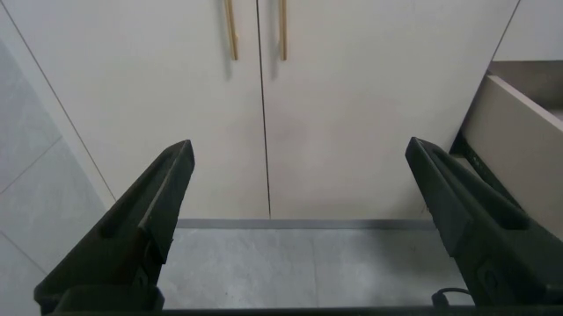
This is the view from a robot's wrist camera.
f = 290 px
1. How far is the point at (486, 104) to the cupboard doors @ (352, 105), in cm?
24.9 centimeters
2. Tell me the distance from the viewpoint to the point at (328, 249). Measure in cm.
83.0 centimeters
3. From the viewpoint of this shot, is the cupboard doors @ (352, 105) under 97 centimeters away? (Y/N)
Y
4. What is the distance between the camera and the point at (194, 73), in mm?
517 millimeters
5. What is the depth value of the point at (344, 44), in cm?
48.4 centimeters
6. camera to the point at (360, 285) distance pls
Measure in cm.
74.5 centimeters
